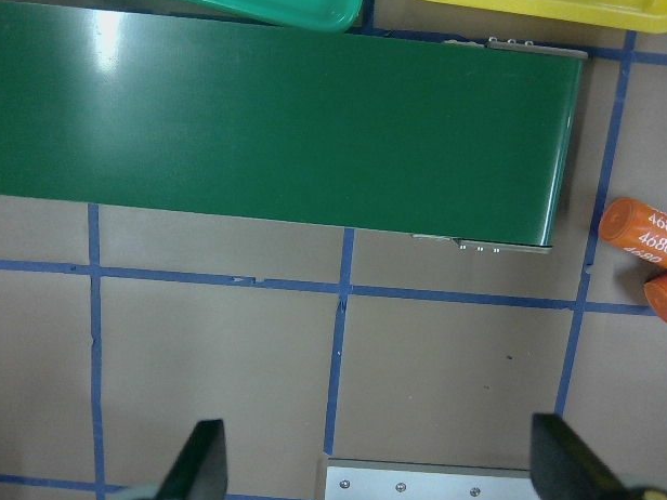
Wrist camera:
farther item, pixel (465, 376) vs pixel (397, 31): pixel (465, 376)
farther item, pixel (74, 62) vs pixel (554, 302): pixel (554, 302)
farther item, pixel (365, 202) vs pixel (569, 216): pixel (569, 216)
